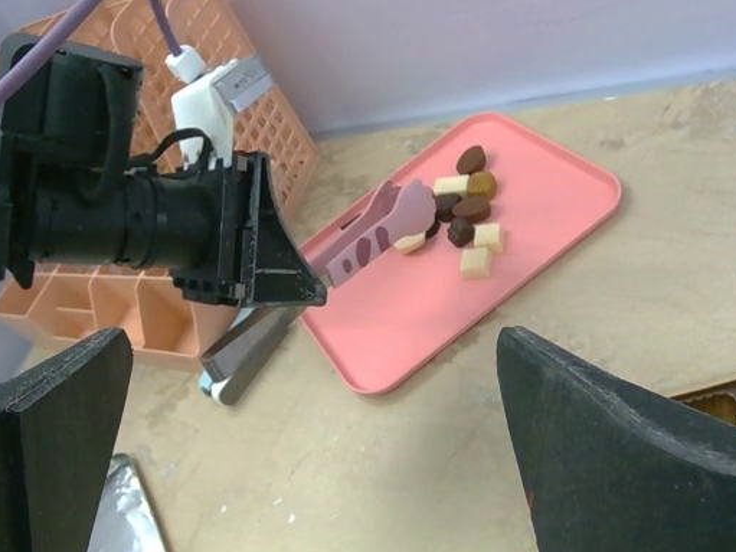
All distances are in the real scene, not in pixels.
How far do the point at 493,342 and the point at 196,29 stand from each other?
417 millimetres

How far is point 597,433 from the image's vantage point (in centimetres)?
9.9

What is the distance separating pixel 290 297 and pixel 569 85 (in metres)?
0.441

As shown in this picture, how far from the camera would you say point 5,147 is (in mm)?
288

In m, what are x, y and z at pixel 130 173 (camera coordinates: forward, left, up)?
(0.351, 0.137, 0.059)

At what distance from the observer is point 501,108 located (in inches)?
28.34

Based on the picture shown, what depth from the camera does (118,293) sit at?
2.272 feet

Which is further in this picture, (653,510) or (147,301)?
(147,301)

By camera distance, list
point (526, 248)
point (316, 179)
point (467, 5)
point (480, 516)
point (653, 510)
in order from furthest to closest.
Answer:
1. point (316, 179)
2. point (467, 5)
3. point (526, 248)
4. point (480, 516)
5. point (653, 510)

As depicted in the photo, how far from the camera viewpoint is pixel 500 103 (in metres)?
0.727

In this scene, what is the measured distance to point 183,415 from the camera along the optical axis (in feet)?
2.060

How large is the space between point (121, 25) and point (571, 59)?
0.467 metres

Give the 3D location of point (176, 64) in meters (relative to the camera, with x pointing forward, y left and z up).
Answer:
(0.394, 0.124, 0.136)

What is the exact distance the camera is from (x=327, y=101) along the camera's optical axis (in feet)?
2.630

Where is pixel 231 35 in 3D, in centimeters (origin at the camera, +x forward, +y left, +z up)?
(65.3, 14.6, 25.5)

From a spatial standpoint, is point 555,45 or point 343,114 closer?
point 555,45

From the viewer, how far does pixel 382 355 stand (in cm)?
57.4

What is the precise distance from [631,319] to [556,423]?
42.4 cm

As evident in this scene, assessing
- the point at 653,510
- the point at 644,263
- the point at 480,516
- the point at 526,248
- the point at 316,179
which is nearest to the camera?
the point at 653,510

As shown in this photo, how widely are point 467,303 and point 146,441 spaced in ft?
1.162

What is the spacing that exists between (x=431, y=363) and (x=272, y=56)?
443 millimetres

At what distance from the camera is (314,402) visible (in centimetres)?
57.3
